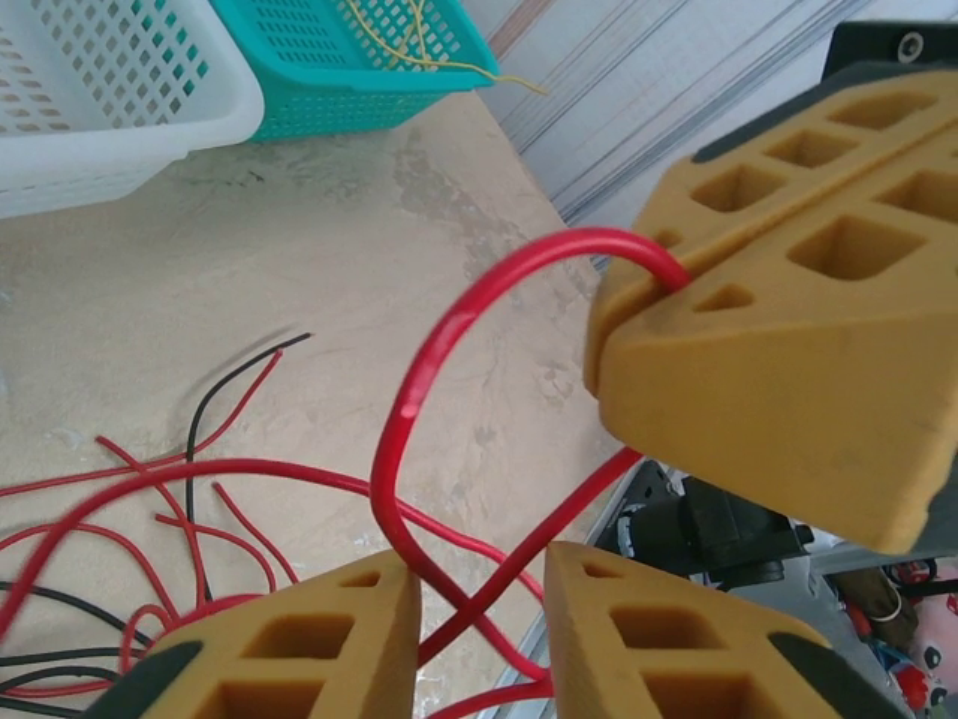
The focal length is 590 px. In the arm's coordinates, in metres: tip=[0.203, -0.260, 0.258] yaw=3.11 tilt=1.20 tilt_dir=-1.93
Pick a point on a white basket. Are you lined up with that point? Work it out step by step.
White basket: pixel (117, 86)
Where the gripper would land if it went straight down: (478, 568)
Offset right in the picture ≈ -0.108 m
Offset up in the picture ≈ 0.290 m
Picture right, in the arm's axes = (cos(yaw), sin(yaw)) = (cos(3.11), sin(3.11)) = (-1.000, 0.032)
Picture up, in the arm's axes = (-sin(yaw), cos(yaw)) = (-0.032, -1.000)
Move = offset right × picture right + offset up × picture up = -0.108 × (-1.000, 0.032) + 0.290 × (-0.032, -1.000) = (0.099, -0.293) m
Target = tip + move = (0.203, -0.260) + (0.099, -0.293) = (0.302, -0.553) m
Distance to move = √(0.099² + (-0.293)²) = 0.309 m
Lined up (within 0.02 m)? 0.309 ≥ 0.02, so no
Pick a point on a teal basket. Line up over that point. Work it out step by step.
Teal basket: pixel (327, 78)
Where the gripper would land if it went straight down: (478, 568)
Offset right in the picture ≈ -0.015 m
Offset up in the picture ≈ 0.308 m
Picture right, in the arm's axes = (cos(yaw), sin(yaw)) = (cos(3.11), sin(3.11)) = (-1.000, 0.032)
Picture up, in the arm's axes = (-sin(yaw), cos(yaw)) = (-0.032, -1.000)
Move = offset right × picture right + offset up × picture up = -0.015 × (-1.000, 0.032) + 0.308 × (-0.032, -1.000) = (0.005, -0.308) m
Target = tip + move = (0.203, -0.260) + (0.005, -0.308) = (0.208, -0.568) m
Distance to move = √(0.005² + (-0.308)²) = 0.308 m
Lined up before the move (within 0.02 m)? 0.308 ≥ 0.02, so no
